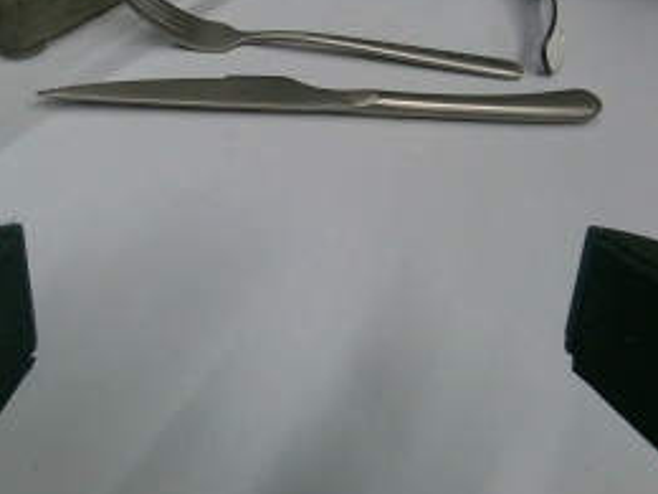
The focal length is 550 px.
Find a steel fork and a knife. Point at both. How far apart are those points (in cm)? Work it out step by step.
Steel fork: pixel (203, 36), depth ~ 24.2 cm
Knife: pixel (274, 95), depth ~ 22.1 cm
Gap across the image ~ 4.3 cm
Depth gap = 24.2 - 22.1 = 2.1 cm
Distance = sqrt(gap across the image**2 + depth gap**2) = sqrt(4.3**2 + 2.1**2) = 4.8 cm
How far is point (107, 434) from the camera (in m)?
0.135
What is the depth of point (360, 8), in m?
0.279
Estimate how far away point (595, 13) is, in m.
0.307
